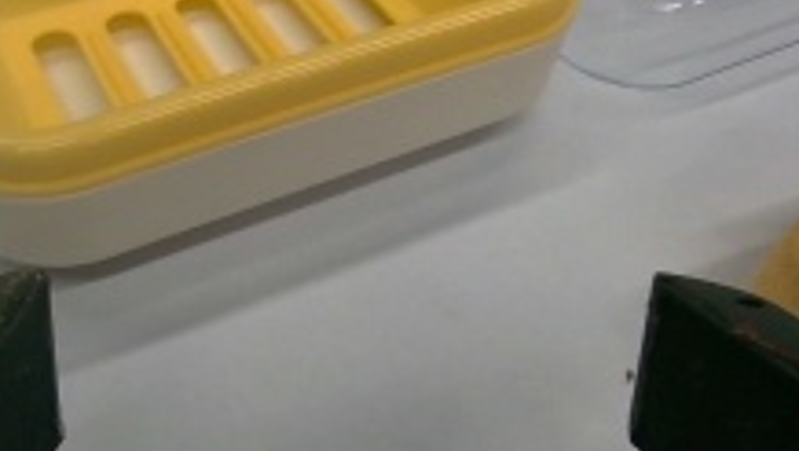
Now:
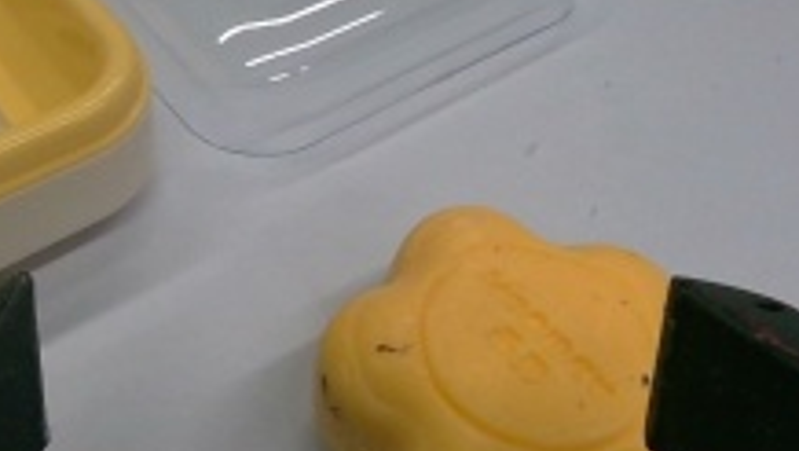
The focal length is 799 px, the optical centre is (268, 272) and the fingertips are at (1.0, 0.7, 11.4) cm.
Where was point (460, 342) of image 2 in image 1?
out of view
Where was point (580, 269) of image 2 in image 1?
out of view
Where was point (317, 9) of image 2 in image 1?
out of view
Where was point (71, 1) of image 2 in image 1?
out of view
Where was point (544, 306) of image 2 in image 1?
out of view
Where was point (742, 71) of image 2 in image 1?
out of view
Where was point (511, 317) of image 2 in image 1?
out of view
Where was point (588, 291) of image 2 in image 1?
out of view
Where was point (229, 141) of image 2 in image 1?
[605, 68]
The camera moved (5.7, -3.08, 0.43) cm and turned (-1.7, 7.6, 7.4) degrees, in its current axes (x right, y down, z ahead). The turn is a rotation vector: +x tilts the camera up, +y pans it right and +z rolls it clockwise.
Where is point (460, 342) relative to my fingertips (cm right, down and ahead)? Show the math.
Match in image 1: out of view, so can't triangulate
Depth by eye ~ 12.3 cm
Right of the camera = (x - centre x) * depth / focal length = (460 - 268) * 12.3 / 799 = 3.0 cm
Down from the camera = (y - centre y) * depth / focal length = (342 - 272) * 12.3 / 799 = 1.1 cm
Offset = (right, down, depth) - fingertips = (3.0, 1.1, 12.3) - (1.0, 0.7, 11.4) = (2.0, 0.4, 0.9) cm
Would the fingertips close on that exact spot? maybe
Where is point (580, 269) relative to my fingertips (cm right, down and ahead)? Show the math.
Match in image 1: out of view, so can't triangulate
Depth by eye ~ 13.1 cm
Right of the camera = (x - centre x) * depth / focal length = (580 - 268) * 13.1 / 799 = 5.1 cm
Down from the camera = (y - centre y) * depth / focal length = (269 - 272) * 13.1 / 799 = 0.0 cm
Offset = (right, down, depth) - fingertips = (5.1, 0.0, 13.1) - (1.0, 0.7, 11.4) = (4.1, -0.7, 1.7) cm
Would the fingertips close on that exact spot? no
